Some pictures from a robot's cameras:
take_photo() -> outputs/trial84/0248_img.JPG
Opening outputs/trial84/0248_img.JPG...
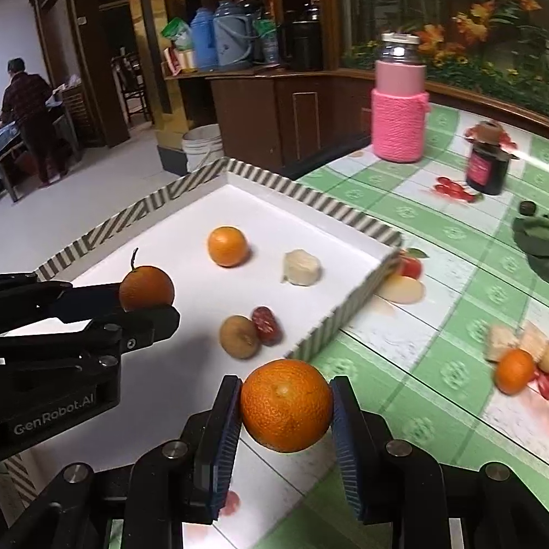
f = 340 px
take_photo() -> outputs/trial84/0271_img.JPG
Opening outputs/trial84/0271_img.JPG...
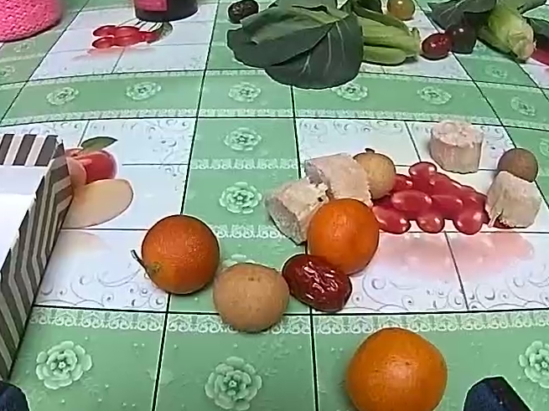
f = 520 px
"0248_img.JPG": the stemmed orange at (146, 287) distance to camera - 6.6 inches
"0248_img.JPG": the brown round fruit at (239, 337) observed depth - 8.4 inches
